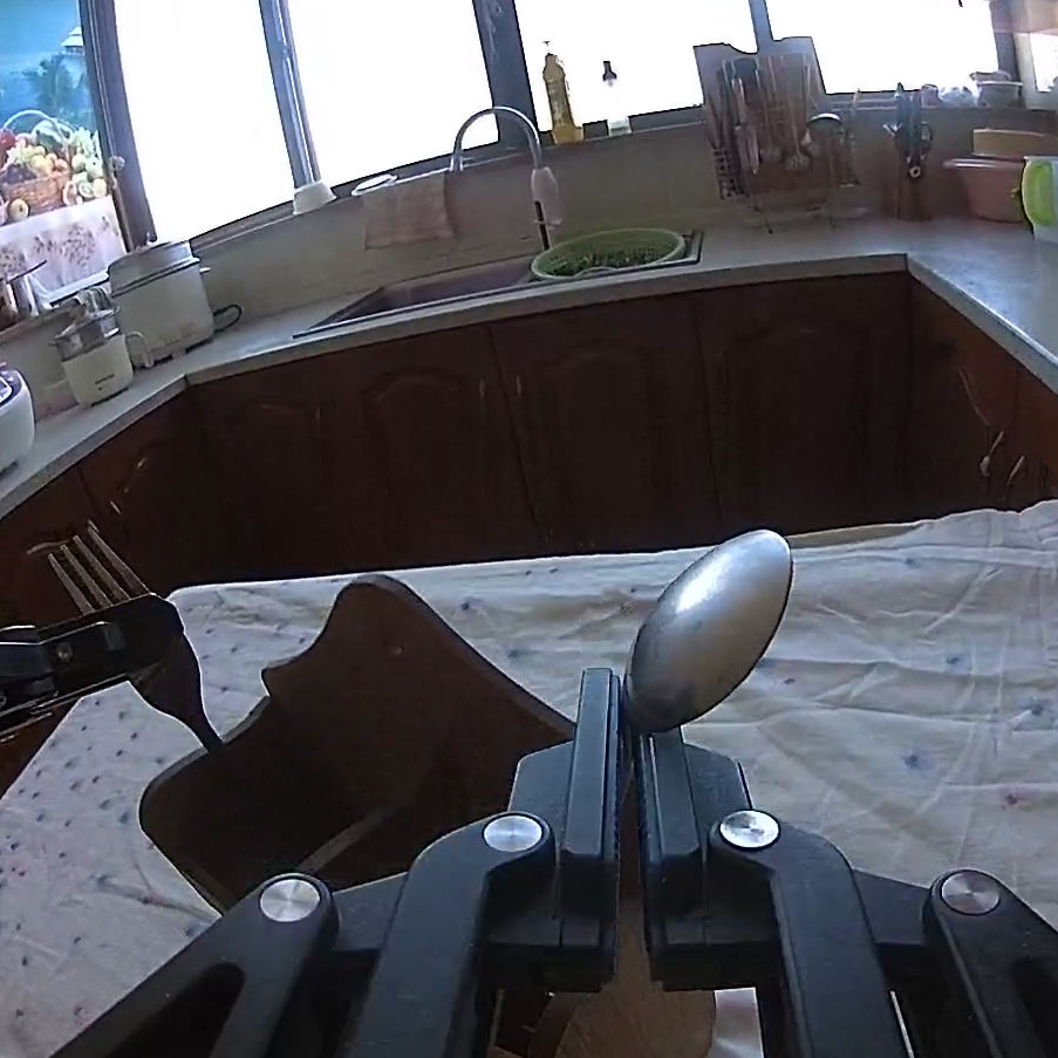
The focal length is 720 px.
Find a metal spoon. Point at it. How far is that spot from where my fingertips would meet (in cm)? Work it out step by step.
Where the fingertips would meet: at (622, 702), depth ≈ 12.9 cm
Metal spoon: at (715, 616), depth ≈ 10.9 cm
Ahead = object depth - fingertip depth = 10.9 - 12.9 = -2.0 cm
Right of the fingertips ≈ 1.4 cm
Down from the fingertips ≈ -1.9 cm
Distance = √(ahead² + right² + down²) = √((-2.0)² + 1.4² + (-1.9)²) = 3.1 cm
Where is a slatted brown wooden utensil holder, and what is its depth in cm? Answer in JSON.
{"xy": [389, 737], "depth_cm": 17.8}
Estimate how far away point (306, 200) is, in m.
1.73
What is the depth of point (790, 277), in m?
1.10
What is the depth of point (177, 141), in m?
1.78
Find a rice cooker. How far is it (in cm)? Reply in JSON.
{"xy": [155, 282], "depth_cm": 149.5}
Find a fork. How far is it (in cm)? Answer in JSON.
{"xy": [168, 695], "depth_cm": 17.6}
